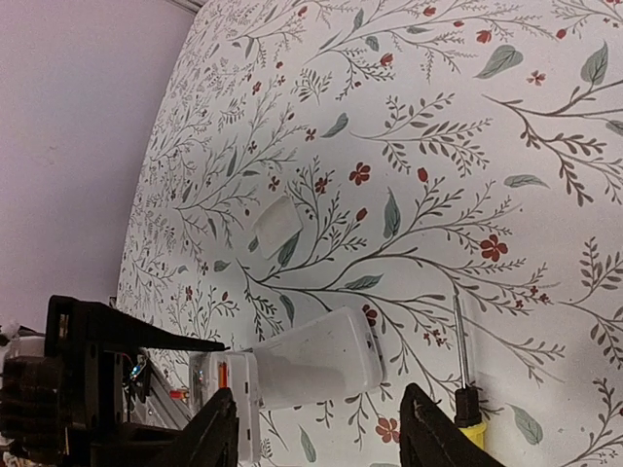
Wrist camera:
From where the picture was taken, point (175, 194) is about 451 millimetres away.
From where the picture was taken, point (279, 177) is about 285 millimetres away.
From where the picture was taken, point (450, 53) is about 187 millimetres away.
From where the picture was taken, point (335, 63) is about 263 millimetres away.
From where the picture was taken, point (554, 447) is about 108 millimetres away.
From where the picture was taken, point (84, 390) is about 129 millimetres away.
